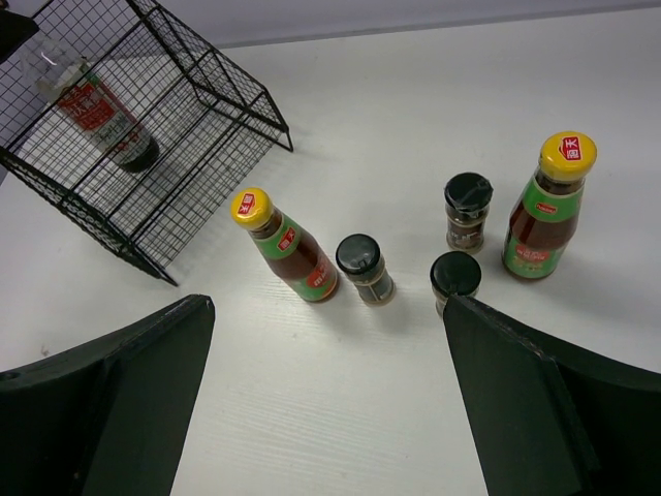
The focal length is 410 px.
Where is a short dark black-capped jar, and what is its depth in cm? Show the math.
Position in the image: (358, 258)
Opposite edges: (347, 277), (384, 262)
Size in the image = √((384 − 347)² + (277 − 262)²) = 40 px
Actual size ≈ 3.7 cm
Distance from the camera = focal length × actual size / size in the image = 410 × 3.7 / 40 = 37.9 cm
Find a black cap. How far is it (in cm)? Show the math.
Position in the image: (455, 274)
Opposite edges: (431, 276), (480, 271)
Size in the image = √((480 − 431)² + (276 − 271)²) = 49 px
Actual size ≈ 3.9 cm
Distance from the camera = focal length × actual size / size in the image = 410 × 3.9 / 49 = 32.6 cm
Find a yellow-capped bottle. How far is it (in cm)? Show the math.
Position in the image: (292, 253)
Opposite edges: (267, 262), (301, 227)
Size in the image = √((301 − 267)² + (262 − 227)²) = 49 px
Actual size ≈ 4.4 cm
Distance from the camera = focal length × actual size / size in the image = 410 × 4.4 / 49 = 36.8 cm
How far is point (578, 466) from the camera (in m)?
0.07
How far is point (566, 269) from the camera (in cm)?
41.0
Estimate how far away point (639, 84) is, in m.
0.47
